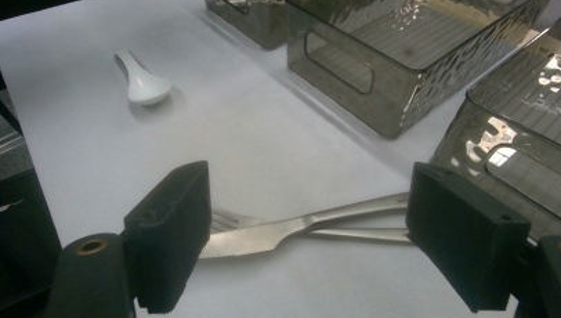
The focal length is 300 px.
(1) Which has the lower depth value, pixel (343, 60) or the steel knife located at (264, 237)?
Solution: Weighing pixel (343, 60) against the steel knife located at (264, 237) for camera distance, the nearer is the steel knife located at (264, 237).
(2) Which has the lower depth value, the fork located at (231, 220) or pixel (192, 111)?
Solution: Weighing the fork located at (231, 220) against pixel (192, 111) for camera distance, the nearer is the fork located at (231, 220).
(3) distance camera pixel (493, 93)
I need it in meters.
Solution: Along the camera's viewing axis, pixel (493, 93) is 0.253 m out.
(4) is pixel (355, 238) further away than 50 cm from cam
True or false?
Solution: false
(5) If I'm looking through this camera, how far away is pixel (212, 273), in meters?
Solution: The depth of pixel (212, 273) is 0.206 m.
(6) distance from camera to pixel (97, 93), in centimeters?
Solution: The distance from the camera to pixel (97, 93) is 32.4 cm.
